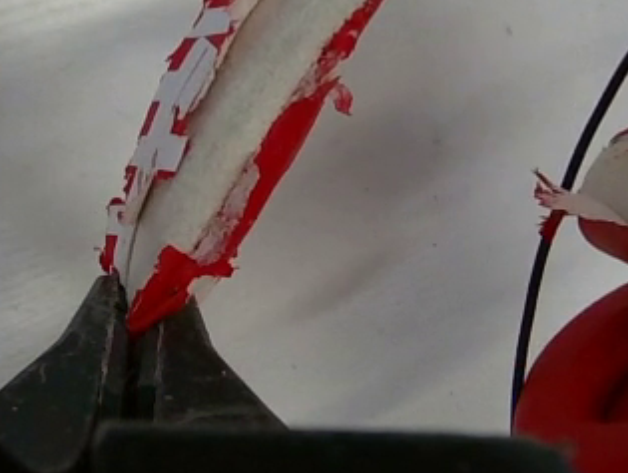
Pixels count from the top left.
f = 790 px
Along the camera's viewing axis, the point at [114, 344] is 0.105 metres out.
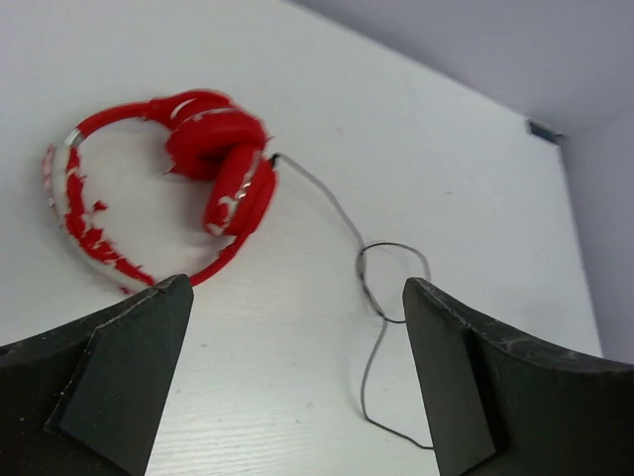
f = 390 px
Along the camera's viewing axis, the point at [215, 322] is 0.367 metres out.
